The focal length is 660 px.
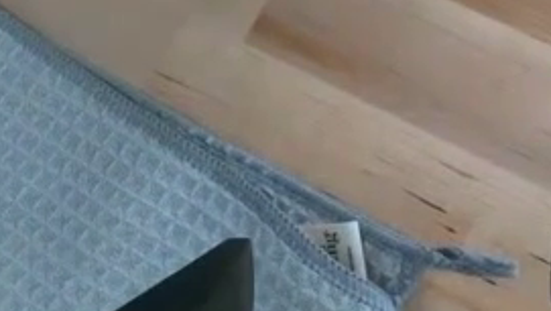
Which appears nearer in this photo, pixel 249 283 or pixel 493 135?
pixel 249 283

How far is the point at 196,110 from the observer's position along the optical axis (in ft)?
0.738

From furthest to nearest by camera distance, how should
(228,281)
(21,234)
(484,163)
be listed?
(21,234), (484,163), (228,281)

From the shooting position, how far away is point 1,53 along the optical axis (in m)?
0.242

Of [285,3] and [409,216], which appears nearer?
[409,216]

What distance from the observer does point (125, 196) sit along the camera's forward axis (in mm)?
223

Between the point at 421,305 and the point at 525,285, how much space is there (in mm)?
32

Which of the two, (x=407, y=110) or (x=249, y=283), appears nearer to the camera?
(x=249, y=283)

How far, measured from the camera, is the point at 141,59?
232mm

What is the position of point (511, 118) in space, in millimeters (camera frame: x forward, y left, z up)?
(205, -76, 12)

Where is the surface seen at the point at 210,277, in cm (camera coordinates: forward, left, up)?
(8.9, 0.8, -1.6)

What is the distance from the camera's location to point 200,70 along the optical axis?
228 mm

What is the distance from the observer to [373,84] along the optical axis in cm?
21.5

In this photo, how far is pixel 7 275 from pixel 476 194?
0.506 feet

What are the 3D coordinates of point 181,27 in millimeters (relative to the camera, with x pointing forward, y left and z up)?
(232, 32, 44)

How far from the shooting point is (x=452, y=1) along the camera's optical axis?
0.216 m

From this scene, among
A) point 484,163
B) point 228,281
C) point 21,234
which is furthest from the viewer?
point 21,234

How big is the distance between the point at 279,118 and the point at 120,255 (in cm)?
6.8

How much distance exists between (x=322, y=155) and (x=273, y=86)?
29 millimetres

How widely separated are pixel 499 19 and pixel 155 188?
0.127 m

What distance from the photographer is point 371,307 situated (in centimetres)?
20.0

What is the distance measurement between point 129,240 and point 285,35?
8.5cm

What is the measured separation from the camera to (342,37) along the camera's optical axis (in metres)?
0.221
